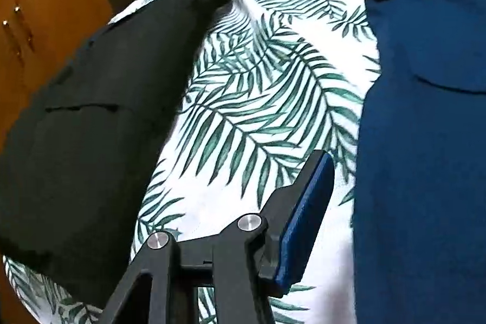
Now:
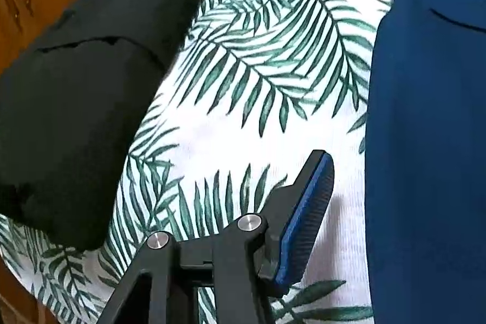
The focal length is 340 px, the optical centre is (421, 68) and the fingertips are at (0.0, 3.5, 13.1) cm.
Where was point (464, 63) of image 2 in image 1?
[448, 131]
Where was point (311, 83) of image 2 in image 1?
[303, 153]
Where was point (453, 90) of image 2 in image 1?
[436, 163]
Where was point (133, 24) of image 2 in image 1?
[130, 88]
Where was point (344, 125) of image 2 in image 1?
[336, 198]
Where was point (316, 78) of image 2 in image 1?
[308, 147]
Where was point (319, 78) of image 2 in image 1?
[310, 149]
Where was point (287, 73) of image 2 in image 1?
[281, 142]
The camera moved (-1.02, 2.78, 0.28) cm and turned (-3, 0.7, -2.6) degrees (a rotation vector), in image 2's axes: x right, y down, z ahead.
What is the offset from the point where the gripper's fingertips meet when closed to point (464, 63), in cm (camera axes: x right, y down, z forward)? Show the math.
Match in image 1: (448, 131)
Lens distortion: small
Corrected for the turn = (448, 131) rotated by (3, -0.7, 2.6) degrees = (441, 114)
Parallax in y = 114 - 63 = 51 px
Pixels from centre = 114 - 68 = 46 px
Depth = (focal length × move down - pixels from centre × move ahead) / parallax = (340 × 2.78 - 46 × 0.28) / 51 = (945.2 - 12.88) / 51 = 932.32 / 51 = 18.3 cm
Right of the camera = (x - centre x) × depth / focal length = (464 - 421) × 18.3 / 340 = 2.3 cm
Down from the camera = (y - centre y) × depth / focal length = (63 - 68) × 18.3 / 340 = -0.3 cm
Offset = (right, down, depth) - fingertips = (2.3, -0.3, 18.3) - (0.0, 3.5, 13.1) = (2.3, -3.8, 5.2) cm
If I closed now, would that point be between the fingertips? no
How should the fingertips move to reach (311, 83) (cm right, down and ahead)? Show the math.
Match in image 1: (303, 153)
Lens distortion: too large to triangulate
Depth ≈ 17.6 cm
Right of the camera ≈ -5.9 cm
Down from the camera ≈ 0.8 cm
Offset = (right, down, depth) - fingertips = (-5.9, 0.8, 17.6) - (0.0, 3.5, 13.1) = (-5.9, -2.7, 4.5) cm
If I closed now, would that point be between the fingertips? no
